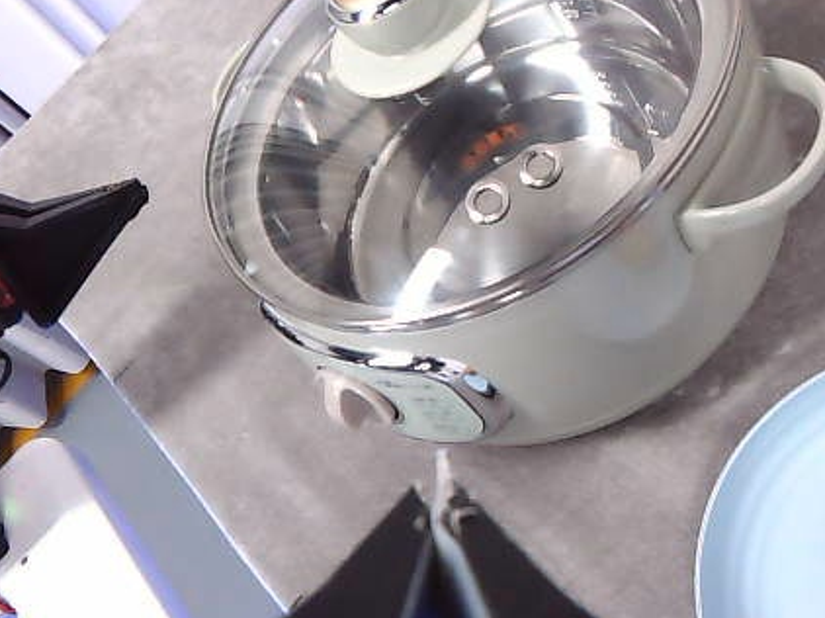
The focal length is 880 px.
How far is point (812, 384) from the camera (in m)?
0.356
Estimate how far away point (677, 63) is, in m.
0.395
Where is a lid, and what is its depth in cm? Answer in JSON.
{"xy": [476, 92], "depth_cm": 47.3}
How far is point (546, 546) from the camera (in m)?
0.401
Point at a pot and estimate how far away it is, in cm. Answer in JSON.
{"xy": [503, 173], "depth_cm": 48.4}
